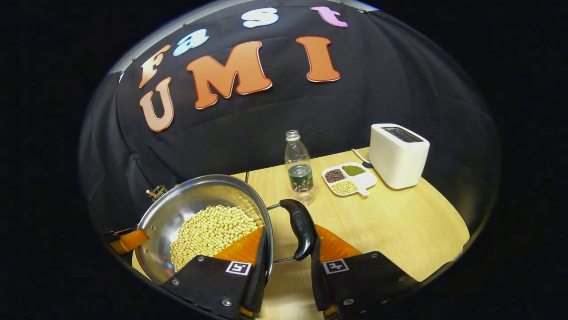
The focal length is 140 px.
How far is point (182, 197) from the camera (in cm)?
22.1
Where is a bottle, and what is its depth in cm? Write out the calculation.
Position in the image: (296, 157)
Endpoints: (286, 169), (310, 166)
Span in pixels = √((310 - 286)² + (169 - 166)²) = 24 px
Real span ≈ 5.5 cm
Distance = focal length · real span / span in pixels = 140 · 5.5 / 24 = 32.1 cm
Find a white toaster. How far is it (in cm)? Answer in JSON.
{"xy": [399, 148], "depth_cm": 26.2}
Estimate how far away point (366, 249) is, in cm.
20.6
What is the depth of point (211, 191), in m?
0.227
